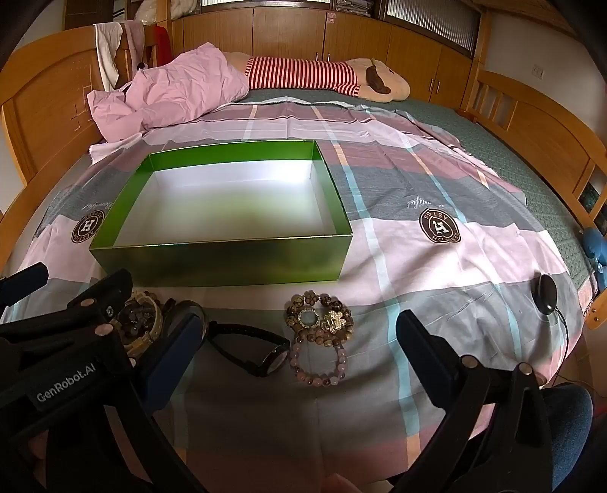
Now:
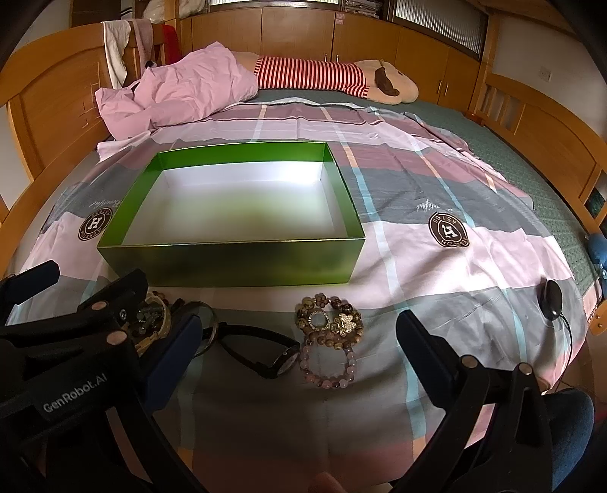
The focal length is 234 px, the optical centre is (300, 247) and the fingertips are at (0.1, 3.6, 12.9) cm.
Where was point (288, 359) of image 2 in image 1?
[278, 357]
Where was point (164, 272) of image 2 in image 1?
[156, 273]
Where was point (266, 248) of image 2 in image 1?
[256, 247]
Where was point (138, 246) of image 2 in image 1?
[129, 247]
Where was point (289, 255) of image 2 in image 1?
[279, 253]
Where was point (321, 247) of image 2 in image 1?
[310, 245]
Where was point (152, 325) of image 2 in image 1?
[144, 325]
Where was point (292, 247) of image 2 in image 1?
[281, 245]
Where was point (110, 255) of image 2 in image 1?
[102, 257]
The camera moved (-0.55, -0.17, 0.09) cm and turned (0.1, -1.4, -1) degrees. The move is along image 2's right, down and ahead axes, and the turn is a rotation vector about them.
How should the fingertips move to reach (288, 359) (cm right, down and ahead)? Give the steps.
Match in image 1: (278, 357)
Lens distortion: small
With the camera's turn undone = (278, 357) rotated by (-0.1, 1.4, 1) degrees = (282, 357)
Disparity in x = 282 − 288 = -6 px, too small to triangulate
Depth ≈ 19.5 cm
Right of the camera ≈ -1.0 cm
Down from the camera ≈ 10.2 cm
From the fingertips = (right, down, depth) − fingertips = (-1.0, 10.2, 19.5) − (0.1, 3.6, 12.9) = (-1.1, 6.6, 6.6) cm
Is that point where the fingertips would close? no
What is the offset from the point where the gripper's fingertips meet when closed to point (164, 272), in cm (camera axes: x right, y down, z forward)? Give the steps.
Match in image 1: (156, 273)
Lens distortion: too large to triangulate
Depth ≈ 21.0 cm
Right of the camera ≈ -14.0 cm
Down from the camera ≈ 2.6 cm
From the fingertips = (right, down, depth) − fingertips = (-14.0, 2.6, 21.0) − (0.1, 3.6, 12.9) = (-14.1, -1.0, 8.1) cm
Is that point where the fingertips would close? no
